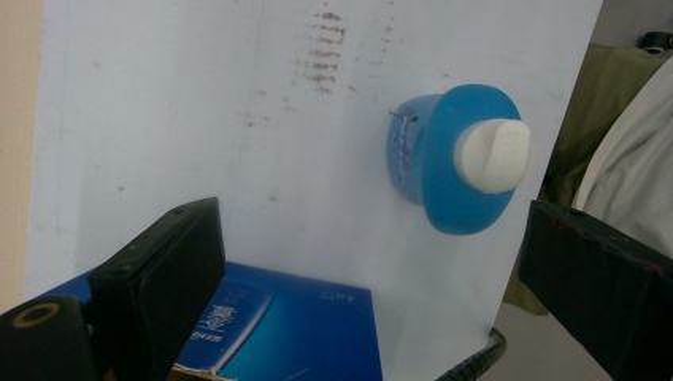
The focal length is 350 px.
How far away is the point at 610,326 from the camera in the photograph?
6.8 centimetres

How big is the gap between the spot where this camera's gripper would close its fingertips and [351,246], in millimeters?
242

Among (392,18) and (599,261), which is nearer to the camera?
(599,261)

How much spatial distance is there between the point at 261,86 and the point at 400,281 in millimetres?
239

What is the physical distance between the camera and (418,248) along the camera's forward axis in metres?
0.35

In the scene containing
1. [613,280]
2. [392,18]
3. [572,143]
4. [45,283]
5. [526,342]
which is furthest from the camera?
[526,342]

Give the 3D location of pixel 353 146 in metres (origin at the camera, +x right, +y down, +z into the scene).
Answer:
(0.016, -0.043, 0.333)

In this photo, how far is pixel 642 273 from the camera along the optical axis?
2.41 inches

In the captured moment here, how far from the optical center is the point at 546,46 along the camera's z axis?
31.8 centimetres

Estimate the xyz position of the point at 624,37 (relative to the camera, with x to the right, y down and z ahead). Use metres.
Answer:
(0.788, -0.422, 0.937)

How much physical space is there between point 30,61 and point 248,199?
0.24m

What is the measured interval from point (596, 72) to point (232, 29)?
427 millimetres

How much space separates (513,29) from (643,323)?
326mm

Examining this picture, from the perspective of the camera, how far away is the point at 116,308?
0.06 m

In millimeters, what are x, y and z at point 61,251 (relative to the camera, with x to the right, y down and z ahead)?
(-283, 62, 351)

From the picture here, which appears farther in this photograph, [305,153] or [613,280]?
[305,153]

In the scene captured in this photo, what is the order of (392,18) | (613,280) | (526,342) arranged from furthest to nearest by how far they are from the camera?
(526,342) > (392,18) > (613,280)

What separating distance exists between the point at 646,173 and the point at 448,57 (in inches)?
10.80

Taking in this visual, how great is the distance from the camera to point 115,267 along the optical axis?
6.2 cm

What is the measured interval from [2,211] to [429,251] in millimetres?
434

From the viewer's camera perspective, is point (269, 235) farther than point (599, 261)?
Yes

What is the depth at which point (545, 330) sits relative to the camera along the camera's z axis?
1.01 meters

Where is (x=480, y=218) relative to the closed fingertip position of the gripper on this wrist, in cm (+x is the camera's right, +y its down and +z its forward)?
(6.7, 0.7, 6.9)

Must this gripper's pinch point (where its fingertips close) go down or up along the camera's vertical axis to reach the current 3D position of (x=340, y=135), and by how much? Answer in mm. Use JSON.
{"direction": "up", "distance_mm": 61}

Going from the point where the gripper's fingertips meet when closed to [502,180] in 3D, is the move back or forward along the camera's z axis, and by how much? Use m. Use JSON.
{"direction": "forward", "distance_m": 0.035}

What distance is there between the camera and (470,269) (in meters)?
0.36

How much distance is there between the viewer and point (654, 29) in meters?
0.93
